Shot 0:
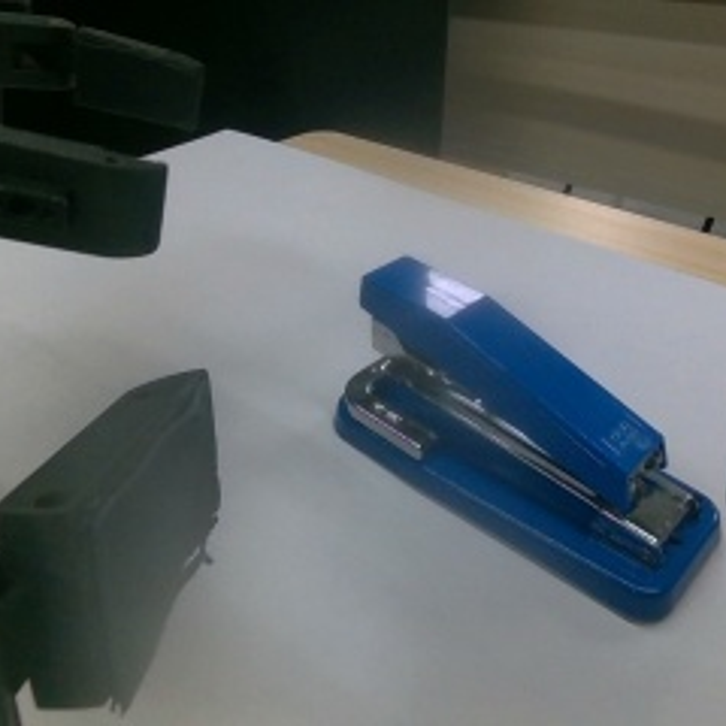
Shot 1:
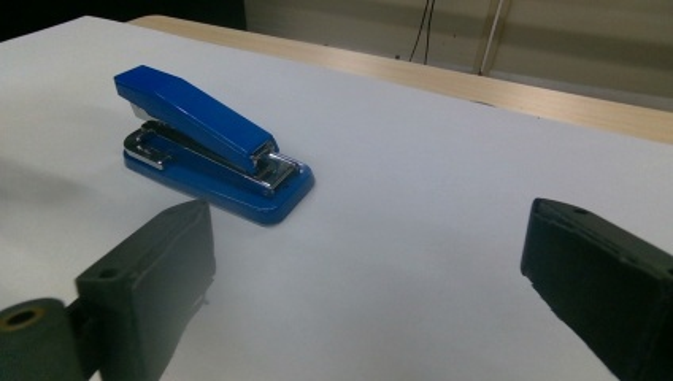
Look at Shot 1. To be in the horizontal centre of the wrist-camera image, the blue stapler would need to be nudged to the right.
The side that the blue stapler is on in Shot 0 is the right.
